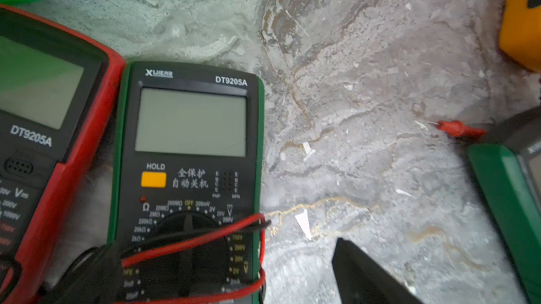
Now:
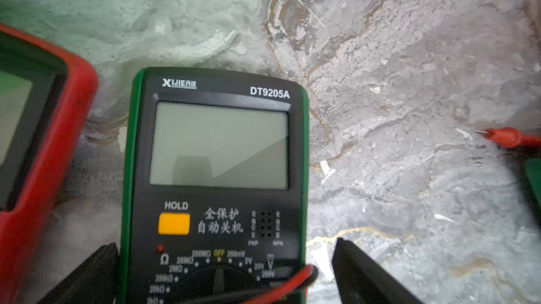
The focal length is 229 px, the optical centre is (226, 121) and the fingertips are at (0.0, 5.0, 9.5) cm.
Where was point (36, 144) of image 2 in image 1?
[85, 113]
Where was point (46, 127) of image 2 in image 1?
[92, 102]
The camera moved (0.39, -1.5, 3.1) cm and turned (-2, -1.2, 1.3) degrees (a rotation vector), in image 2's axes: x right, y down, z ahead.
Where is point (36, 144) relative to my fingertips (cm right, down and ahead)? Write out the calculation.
Match in image 1: (85, 113)
Lens distortion: small
With the camera's turn undone = (85, 113) rotated by (2, 1.2, -1.3) degrees = (91, 108)
Shift in x = 91 − 36 = 55 px
Pixels from centre = 91 − 226 = -135 px
Depth = (focal length × move right − pixels from centre × move ahead) / shift = (229 × 0.39 − (-135) × 3.1) / 55 = (89.31 − (-418.5)) / 55 = 507.81 / 55 = 9.2 cm
Right of the camera = (x − centre x) × depth / focal length = (36 − 226) × 9.2 / 229 = -7.6 cm
Down from the camera = (y − centre y) × depth / focal length = (144 − 121) × 9.2 / 229 = 0.9 cm
From the fingertips = (right, down, depth) − fingertips = (-7.6, 0.9, 9.2) − (0.0, 5.0, 9.5) = (-7.6, -4.1, -0.3) cm
Between the fingers? no
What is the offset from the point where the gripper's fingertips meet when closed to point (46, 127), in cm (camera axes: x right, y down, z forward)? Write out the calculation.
Match in image 1: (92, 102)
Lens distortion: small
With the camera's turn undone = (92, 102) rotated by (2, 1.2, -1.3) degrees = (97, 97)
Shift in x = 97 − 46 = 51 px
Pixels from centre = 97 − 226 = -129 px
Depth = (focal length × move right − pixels from centre × move ahead) / shift = (229 × 0.39 − (-129) × 3.1) / 51 = (89.31 − (-399.9)) / 51 = 489.21 / 51 = 9.6 cm
Right of the camera = (x − centre x) × depth / focal length = (46 − 226) × 9.6 / 229 = -7.5 cm
Down from the camera = (y − centre y) × depth / focal length = (127 − 121) × 9.6 / 229 = 0.3 cm
From the fingertips = (right, down, depth) − fingertips = (-7.5, 0.3, 9.6) − (0.0, 5.0, 9.5) = (-7.5, -4.7, 0.1) cm
Between the fingers? no
